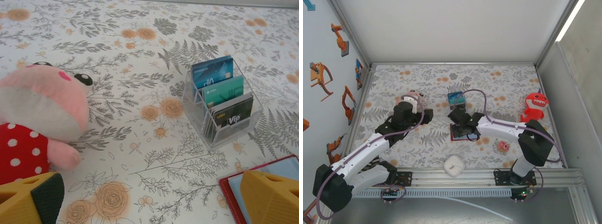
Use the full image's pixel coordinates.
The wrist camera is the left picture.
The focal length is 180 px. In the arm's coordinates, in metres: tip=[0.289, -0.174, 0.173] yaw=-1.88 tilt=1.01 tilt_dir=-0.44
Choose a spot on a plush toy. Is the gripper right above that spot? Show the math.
Plush toy: pixel (39, 117)
Going straight down, the gripper lands at: (126, 207)
Error right in the picture ≈ -0.104 m
Error up in the picture ≈ 0.081 m
Picture right, in the arm's axes = (cos(yaw), sin(yaw)) = (cos(-1.88), sin(-1.88)) = (-0.304, -0.953)
Picture up, in the arm's axes = (-sin(yaw), cos(yaw)) = (0.953, -0.304)
Move = error right * picture right + error up * picture up = -0.104 * (-0.304, -0.953) + 0.081 * (0.953, -0.304) = (0.109, 0.074) m
New position = tip + move = (0.289, -0.174) + (0.109, 0.074) = (0.398, -0.100) m
Distance to move = sqrt(0.109^2 + 0.074^2) = 0.132 m
Lined up (within 0.02 m)? 0.132 >= 0.02, so no
